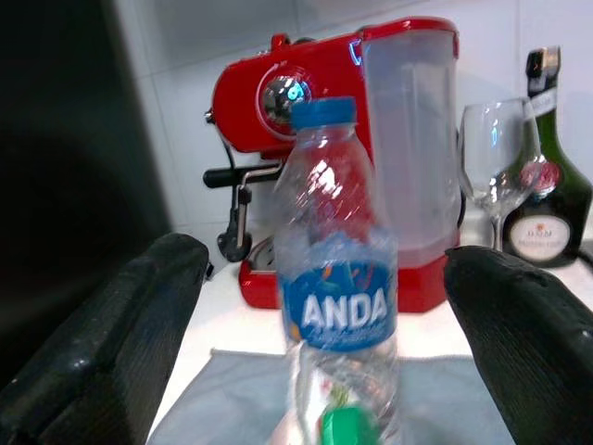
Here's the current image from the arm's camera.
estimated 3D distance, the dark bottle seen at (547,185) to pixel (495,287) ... 38.8 centimeters
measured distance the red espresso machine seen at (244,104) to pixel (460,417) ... 32.4 centimeters
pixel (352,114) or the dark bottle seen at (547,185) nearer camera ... Pixel (352,114)
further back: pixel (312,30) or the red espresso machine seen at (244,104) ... Pixel (312,30)
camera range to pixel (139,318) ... 6.3 centimeters
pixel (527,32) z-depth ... 44.5 centimeters
